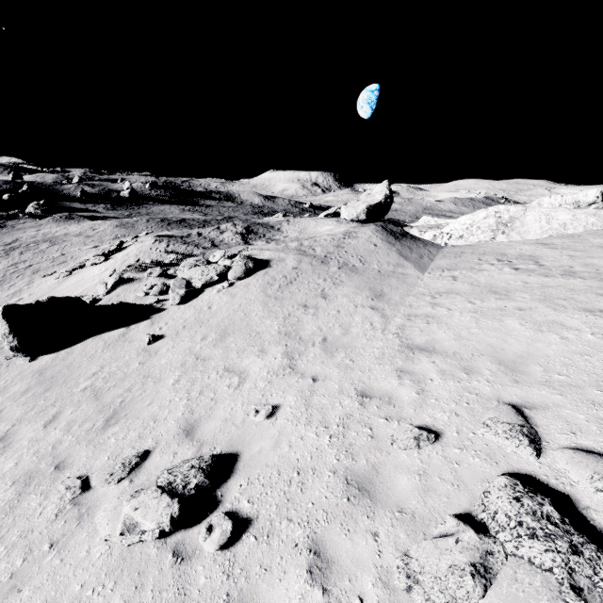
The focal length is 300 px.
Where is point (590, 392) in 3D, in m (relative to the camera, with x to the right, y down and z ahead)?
(4.92, 1.55, 5.14)

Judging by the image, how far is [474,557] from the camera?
3.25m

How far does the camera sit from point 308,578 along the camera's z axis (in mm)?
3684

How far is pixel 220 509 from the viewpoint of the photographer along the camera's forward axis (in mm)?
4863

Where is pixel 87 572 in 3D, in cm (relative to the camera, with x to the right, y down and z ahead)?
(-314, 397, 441)

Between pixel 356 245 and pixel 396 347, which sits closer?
pixel 396 347

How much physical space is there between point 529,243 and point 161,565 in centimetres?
1790

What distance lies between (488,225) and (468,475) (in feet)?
52.2

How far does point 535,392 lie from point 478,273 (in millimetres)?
7744

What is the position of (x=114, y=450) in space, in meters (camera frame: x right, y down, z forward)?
(-4.20, 3.36, 6.78)

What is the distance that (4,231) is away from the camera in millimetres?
39469

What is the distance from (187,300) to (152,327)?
2.26 meters

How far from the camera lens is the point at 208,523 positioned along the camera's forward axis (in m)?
4.56

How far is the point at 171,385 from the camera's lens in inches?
345

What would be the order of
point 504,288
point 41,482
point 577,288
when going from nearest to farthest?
point 41,482 < point 577,288 < point 504,288

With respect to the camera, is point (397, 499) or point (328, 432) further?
point (328, 432)

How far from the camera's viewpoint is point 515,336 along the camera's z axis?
717cm

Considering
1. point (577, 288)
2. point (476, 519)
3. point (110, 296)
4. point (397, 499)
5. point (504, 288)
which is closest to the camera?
point (476, 519)

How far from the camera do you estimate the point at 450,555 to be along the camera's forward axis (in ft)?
10.9

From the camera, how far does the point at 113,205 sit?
7244 centimetres

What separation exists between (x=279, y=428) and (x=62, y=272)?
23098mm

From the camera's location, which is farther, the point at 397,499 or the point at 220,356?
the point at 220,356

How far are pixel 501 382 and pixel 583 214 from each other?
14.6 meters
